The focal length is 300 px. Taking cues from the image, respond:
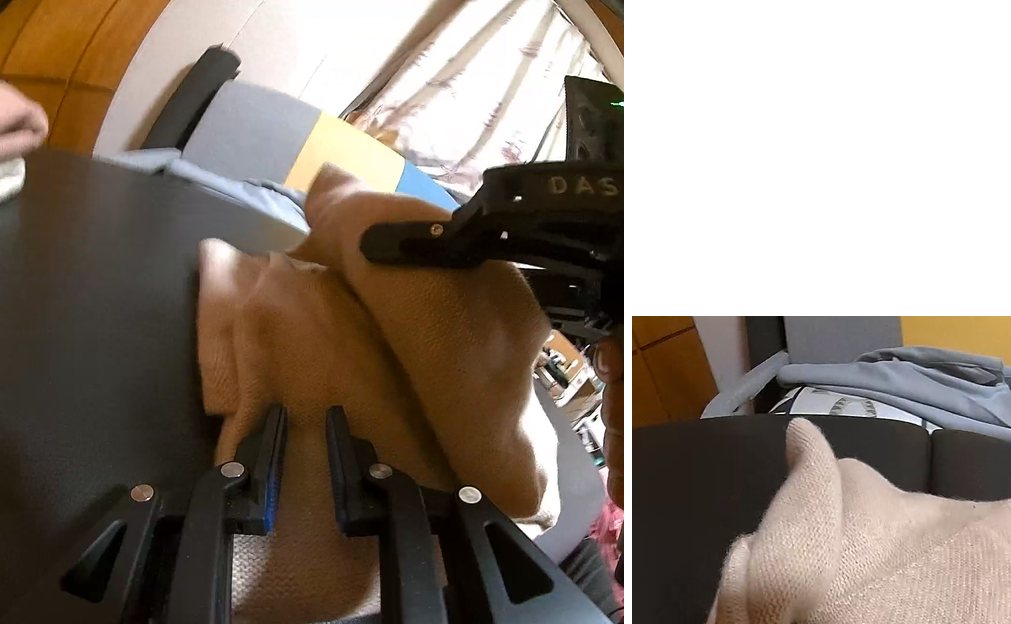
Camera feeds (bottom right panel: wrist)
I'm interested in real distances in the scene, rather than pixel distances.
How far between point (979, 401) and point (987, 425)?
0.279ft

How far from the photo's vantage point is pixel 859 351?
891 mm

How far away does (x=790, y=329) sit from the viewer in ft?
3.086

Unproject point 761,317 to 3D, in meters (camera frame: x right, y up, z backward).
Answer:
(-0.179, 0.576, -0.999)

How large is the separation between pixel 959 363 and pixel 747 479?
2.162 ft

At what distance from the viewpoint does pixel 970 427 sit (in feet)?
2.029

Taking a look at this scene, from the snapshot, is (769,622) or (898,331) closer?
(769,622)

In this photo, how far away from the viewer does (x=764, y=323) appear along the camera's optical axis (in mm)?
1007

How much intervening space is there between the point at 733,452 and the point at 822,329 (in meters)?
0.661

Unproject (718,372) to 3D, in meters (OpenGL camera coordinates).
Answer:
(-0.476, 0.507, -1.406)

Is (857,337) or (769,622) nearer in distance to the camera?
(769,622)

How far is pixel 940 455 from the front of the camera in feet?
1.210

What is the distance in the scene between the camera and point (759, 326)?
102.0 cm

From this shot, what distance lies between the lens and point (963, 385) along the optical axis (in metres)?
0.702

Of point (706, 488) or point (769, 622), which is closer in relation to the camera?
point (769, 622)

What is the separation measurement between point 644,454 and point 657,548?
0.273 meters

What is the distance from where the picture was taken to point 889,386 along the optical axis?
71.4 cm

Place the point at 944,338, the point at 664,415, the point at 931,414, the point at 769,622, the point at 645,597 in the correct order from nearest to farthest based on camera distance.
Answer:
the point at 769,622, the point at 645,597, the point at 931,414, the point at 944,338, the point at 664,415

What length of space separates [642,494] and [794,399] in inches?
19.22

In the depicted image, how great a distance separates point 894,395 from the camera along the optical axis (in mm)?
706

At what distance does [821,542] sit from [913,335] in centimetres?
87.7

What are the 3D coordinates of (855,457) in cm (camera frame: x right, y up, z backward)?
(4.2, 1.6, -37.7)

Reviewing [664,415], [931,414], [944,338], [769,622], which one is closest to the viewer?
[769,622]
